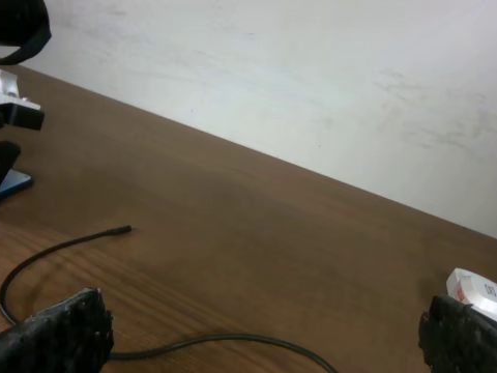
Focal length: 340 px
Give the straight-line distance between the white adapter @ (473, 289) and the tool tip. No need to be exact. Say it as you would aloud.
Thirty-two centimetres
